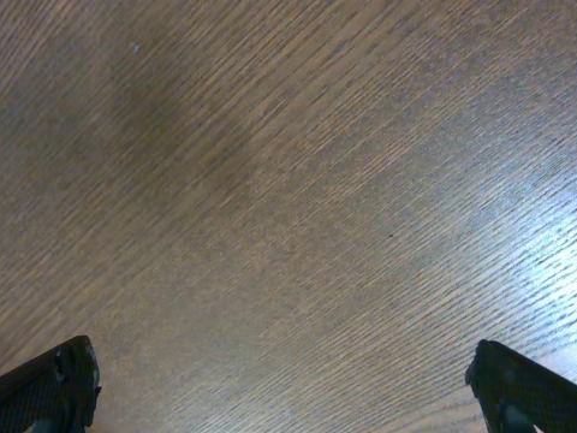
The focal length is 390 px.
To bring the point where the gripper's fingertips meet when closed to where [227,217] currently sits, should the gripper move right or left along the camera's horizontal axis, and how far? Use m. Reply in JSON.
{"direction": "left", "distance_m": 0.027}

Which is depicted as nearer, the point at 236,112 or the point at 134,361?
the point at 236,112

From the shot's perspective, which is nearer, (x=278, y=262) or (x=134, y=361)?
(x=278, y=262)

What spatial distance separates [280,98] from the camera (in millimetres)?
169

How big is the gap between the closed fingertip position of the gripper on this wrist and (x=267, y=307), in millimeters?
101

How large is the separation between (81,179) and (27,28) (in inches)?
2.75

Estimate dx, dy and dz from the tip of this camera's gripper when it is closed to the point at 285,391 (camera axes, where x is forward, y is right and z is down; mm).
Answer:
(112, 0, 58)

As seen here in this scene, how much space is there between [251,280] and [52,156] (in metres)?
0.113

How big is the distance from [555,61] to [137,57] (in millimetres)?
175

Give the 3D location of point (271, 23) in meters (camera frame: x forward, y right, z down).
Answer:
(0.162, -0.007, -0.081)

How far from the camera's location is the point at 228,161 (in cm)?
17.8

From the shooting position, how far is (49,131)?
0.594 ft

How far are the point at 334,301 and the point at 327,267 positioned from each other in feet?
0.059

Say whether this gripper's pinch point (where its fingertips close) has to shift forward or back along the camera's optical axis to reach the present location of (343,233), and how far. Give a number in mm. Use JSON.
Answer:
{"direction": "forward", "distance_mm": 88}

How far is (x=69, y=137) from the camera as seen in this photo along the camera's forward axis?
0.595ft

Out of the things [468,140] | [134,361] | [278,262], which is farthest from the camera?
[134,361]

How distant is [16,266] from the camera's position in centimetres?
20.1

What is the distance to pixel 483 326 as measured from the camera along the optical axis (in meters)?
0.189

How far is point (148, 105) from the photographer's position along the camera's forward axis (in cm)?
17.5

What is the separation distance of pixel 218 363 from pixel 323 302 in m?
0.067

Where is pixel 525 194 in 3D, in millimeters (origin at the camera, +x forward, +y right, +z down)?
(172, 104, -10)

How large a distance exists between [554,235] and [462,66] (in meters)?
0.086

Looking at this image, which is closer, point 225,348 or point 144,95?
point 144,95

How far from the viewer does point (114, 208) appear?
189 mm

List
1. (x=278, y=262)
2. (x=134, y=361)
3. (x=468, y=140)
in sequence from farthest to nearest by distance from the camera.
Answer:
(x=134, y=361), (x=278, y=262), (x=468, y=140)

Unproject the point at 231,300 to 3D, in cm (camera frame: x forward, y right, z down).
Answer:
(19.6, -2.9, 4.2)

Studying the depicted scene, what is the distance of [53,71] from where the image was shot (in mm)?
174
